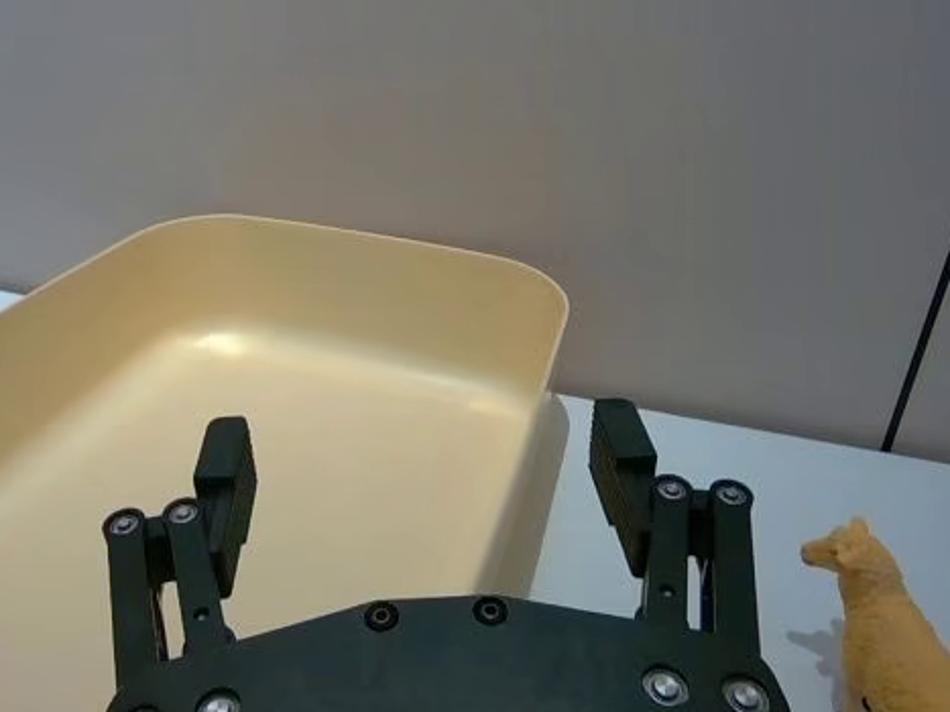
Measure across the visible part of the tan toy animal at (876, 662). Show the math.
Actual span ≈ 3.7 cm
Endpoints: (839, 685), (933, 629)
Apparent span = √((933 − 839)² + (685 − 629)²) = 109 px
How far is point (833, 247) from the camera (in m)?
0.392
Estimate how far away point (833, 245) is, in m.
0.391
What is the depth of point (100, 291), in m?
0.426
